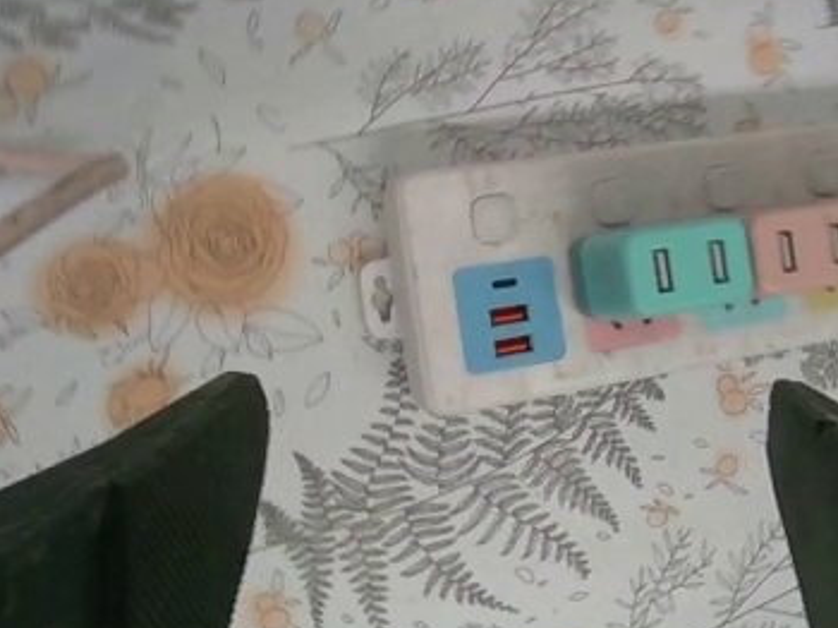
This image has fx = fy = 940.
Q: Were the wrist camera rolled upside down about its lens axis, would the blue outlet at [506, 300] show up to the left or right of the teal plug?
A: right
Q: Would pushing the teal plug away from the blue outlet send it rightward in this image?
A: yes
